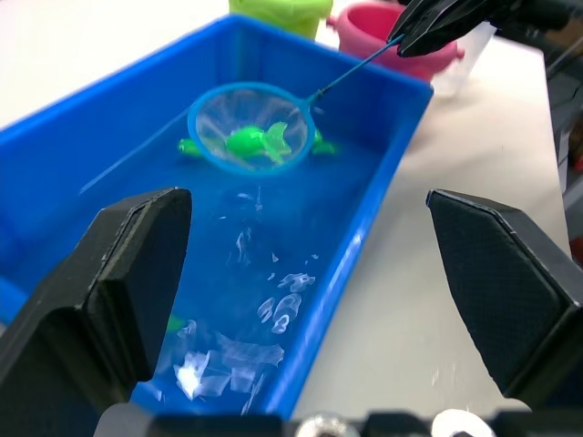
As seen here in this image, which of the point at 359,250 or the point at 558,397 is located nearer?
the point at 558,397

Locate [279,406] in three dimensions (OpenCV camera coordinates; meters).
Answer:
(-0.004, 0.067, 0.128)

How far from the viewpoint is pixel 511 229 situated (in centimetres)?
6.8

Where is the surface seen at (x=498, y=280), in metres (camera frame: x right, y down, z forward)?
(0.040, 0.012, 0.069)

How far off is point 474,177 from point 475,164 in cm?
2.5

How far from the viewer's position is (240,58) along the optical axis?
337 millimetres

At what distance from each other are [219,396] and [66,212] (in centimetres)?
14.8

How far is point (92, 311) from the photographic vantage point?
0.054 meters

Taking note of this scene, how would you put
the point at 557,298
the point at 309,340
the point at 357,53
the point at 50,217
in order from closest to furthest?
the point at 557,298 → the point at 309,340 → the point at 50,217 → the point at 357,53

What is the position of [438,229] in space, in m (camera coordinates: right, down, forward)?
(0.039, 0.003, 0.095)

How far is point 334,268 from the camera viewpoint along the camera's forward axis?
17.4 cm

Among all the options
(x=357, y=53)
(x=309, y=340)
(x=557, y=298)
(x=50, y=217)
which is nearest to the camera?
(x=557, y=298)

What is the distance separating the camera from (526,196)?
13.73 inches

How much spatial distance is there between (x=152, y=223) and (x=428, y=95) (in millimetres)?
264

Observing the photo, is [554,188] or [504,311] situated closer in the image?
[504,311]

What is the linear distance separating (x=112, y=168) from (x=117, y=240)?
0.209 metres

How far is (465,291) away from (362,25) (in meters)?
0.378

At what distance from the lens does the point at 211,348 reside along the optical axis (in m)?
0.188

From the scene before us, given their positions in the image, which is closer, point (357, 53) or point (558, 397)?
point (558, 397)

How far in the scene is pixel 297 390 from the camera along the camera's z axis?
13.5cm

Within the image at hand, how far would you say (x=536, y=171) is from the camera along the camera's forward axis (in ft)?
1.247

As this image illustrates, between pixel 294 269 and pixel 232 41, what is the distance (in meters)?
0.222

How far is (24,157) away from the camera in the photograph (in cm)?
18.9
